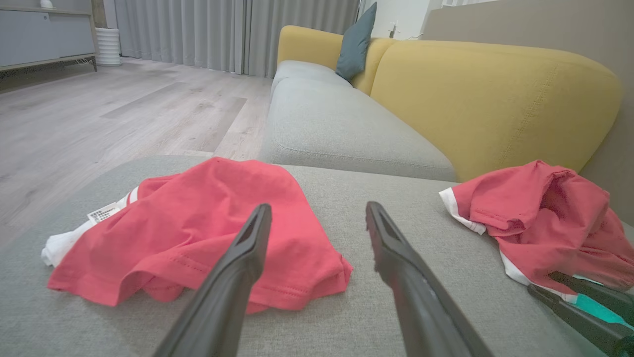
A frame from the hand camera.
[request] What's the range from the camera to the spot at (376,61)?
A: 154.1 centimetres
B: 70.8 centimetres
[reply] A
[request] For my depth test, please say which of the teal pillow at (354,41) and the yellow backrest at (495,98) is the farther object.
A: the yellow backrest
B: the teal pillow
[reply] B
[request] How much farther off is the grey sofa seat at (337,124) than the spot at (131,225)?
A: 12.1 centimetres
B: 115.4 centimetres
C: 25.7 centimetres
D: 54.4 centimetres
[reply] D
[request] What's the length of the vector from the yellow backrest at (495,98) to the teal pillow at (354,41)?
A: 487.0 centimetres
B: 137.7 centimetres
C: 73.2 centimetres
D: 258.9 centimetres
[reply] B
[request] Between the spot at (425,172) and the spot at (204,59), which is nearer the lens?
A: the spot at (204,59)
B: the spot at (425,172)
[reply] B
